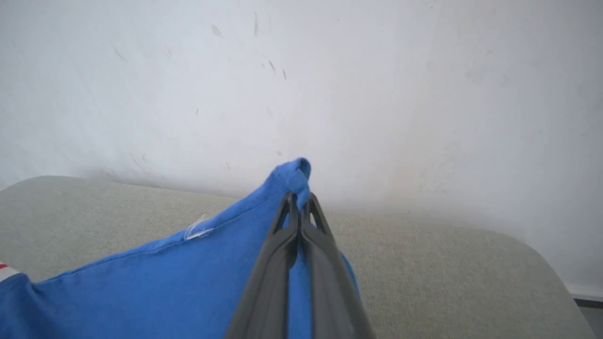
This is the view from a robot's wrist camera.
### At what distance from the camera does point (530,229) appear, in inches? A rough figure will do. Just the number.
17

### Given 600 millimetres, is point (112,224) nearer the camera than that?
Yes.

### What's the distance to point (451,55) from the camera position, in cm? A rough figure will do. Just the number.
29

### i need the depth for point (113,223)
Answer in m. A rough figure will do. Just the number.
0.37

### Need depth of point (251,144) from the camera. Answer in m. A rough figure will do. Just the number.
0.46

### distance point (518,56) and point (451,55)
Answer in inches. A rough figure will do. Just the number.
3

